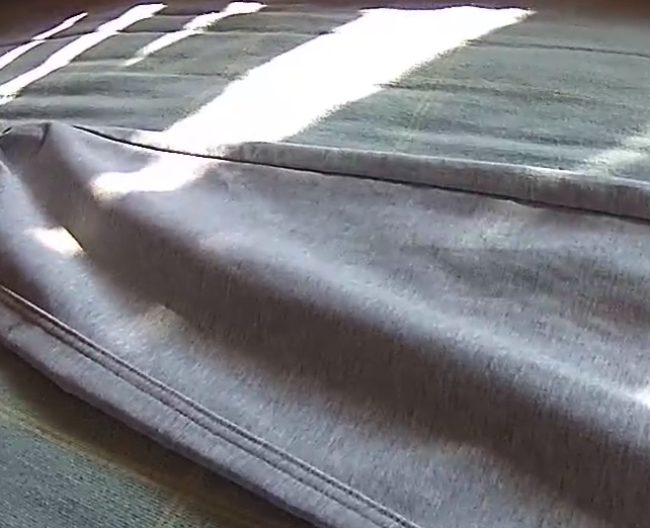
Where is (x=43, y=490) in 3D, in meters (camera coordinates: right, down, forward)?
(-0.123, 0.091, 0.296)

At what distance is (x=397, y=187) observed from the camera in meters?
0.385

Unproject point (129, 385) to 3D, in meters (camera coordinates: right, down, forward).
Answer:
(-0.087, 0.051, 0.323)

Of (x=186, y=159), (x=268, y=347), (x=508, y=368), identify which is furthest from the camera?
(x=186, y=159)

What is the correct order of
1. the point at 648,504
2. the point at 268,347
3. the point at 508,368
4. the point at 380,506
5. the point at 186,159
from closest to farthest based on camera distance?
1. the point at 648,504
2. the point at 380,506
3. the point at 508,368
4. the point at 268,347
5. the point at 186,159

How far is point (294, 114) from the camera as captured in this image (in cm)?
47.1

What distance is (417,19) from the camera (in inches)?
21.19

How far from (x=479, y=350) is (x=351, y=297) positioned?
0.215 feet

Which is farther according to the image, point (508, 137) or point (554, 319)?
point (508, 137)

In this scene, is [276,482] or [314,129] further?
[314,129]

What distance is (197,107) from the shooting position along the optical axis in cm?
50.8

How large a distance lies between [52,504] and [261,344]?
0.114 m

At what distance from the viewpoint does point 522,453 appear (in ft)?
0.826

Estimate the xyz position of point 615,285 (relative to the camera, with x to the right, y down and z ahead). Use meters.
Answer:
(0.122, 0.007, 0.302)

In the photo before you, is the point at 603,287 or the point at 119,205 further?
the point at 119,205

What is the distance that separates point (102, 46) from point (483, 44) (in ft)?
1.124

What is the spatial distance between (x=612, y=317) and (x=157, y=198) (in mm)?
260

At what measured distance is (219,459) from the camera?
28.0cm

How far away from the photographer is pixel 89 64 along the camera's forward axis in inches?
24.33

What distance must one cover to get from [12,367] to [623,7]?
18.06 inches

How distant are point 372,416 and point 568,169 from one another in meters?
0.177

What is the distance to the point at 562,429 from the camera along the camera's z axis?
0.833ft

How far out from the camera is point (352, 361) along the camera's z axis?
0.304m
